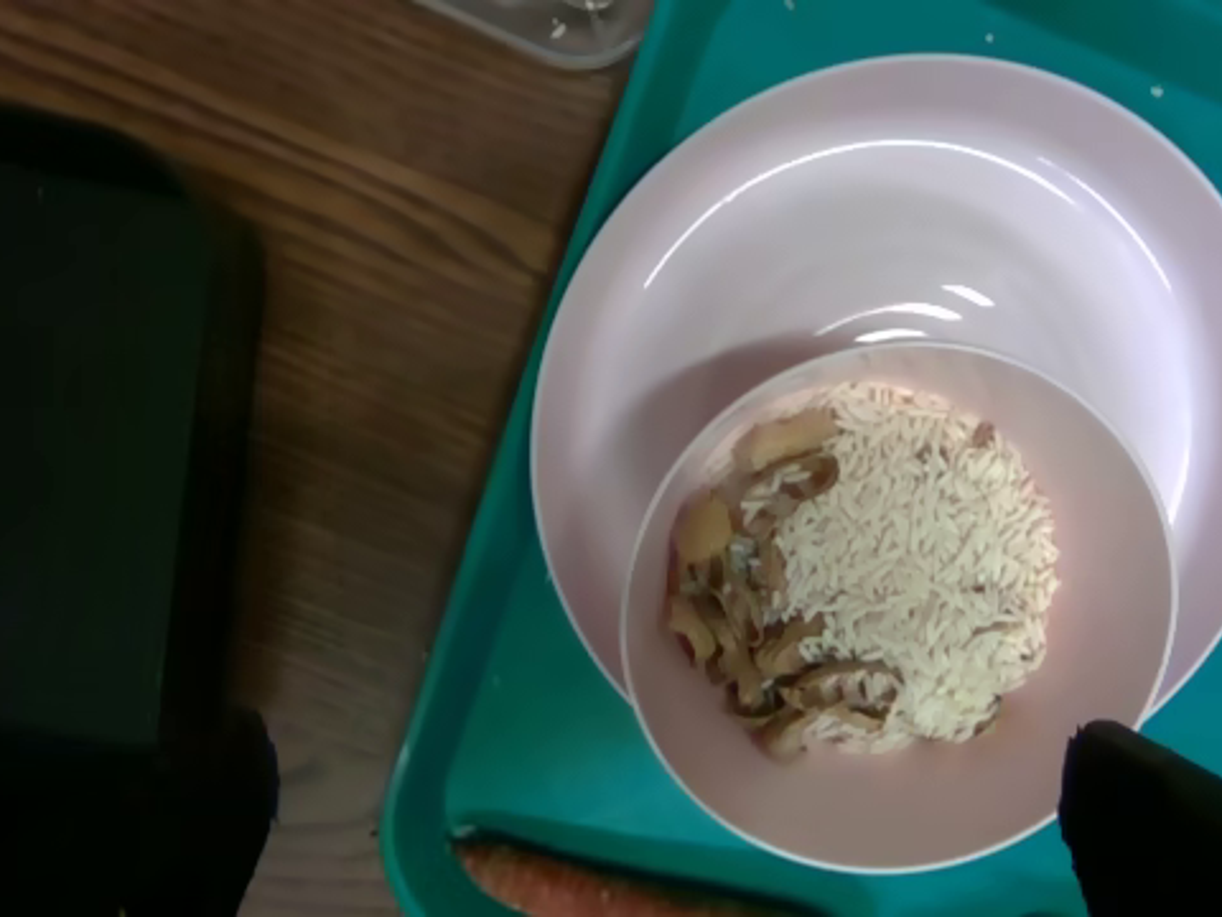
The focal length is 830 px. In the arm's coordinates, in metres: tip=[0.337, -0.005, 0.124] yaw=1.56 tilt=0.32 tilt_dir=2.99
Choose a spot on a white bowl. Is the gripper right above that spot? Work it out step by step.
White bowl: pixel (910, 811)
Spot straight below the gripper: (649, 556)
Error right in the image ≈ 0.064 m
Error up in the image ≈ -0.064 m
Image right, in the arm's axes = (cos(yaw), sin(yaw)) = (cos(1.56), sin(1.56)) = (0.011, 1.000)
Image up, in the arm's axes = (-sin(yaw), cos(yaw)) = (-1.000, 0.011)
Move = error right × image right + error up × image up = 0.064 × (0.011, 1.000) + (-0.064) × (-1.000, 0.011) = (0.065, 0.063) m
Goal = tip + move = (0.337, -0.005) + (0.065, 0.063) = (0.402, 0.058) m
Distance to move = √(0.065² + 0.063²) = 0.091 m
Lined up (within 0.02 m)? 0.091 ≥ 0.02, so no
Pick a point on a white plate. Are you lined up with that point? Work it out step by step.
White plate: pixel (938, 199)
Spot straight below the gripper: (649, 556)
Error right in the image ≈ 0.071 m
Error up in the image ≈ 0.083 m
Image right, in the arm's axes = (cos(yaw), sin(yaw)) = (cos(1.56), sin(1.56)) = (0.011, 1.000)
Image up, in the arm's axes = (-sin(yaw), cos(yaw)) = (-1.000, 0.011)
Move = error right × image right + error up × image up = 0.071 × (0.011, 1.000) + 0.083 × (-1.000, 0.011) = (-0.082, 0.072) m
Goal = tip + move = (0.337, -0.005) + (-0.082, 0.072) = (0.255, 0.067) m
Distance to move = √((-0.082)² + 0.072²) = 0.109 m
Lined up (within 0.02 m)? 0.109 ≥ 0.02, so no
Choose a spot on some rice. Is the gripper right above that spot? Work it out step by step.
Rice: pixel (920, 551)
Spot straight below the gripper: (649, 556)
Error right in the image ≈ 0.066 m
Error up in the image ≈ -0.002 m
Image right, in the arm's axes = (cos(yaw), sin(yaw)) = (cos(1.56), sin(1.56)) = (0.011, 1.000)
Image up, in the arm's axes = (-sin(yaw), cos(yaw)) = (-1.000, 0.011)
Move = error right × image right + error up × image up = 0.066 × (0.011, 1.000) + (-0.002) × (-1.000, 0.011) = (0.003, 0.066) m
Goal = tip + move = (0.337, -0.005) + (0.003, 0.066) = (0.340, 0.061) m
Distance to move = √(0.003² + 0.066²) = 0.066 m
Lined up (within 0.02 m)? 0.066 ≥ 0.02, so no
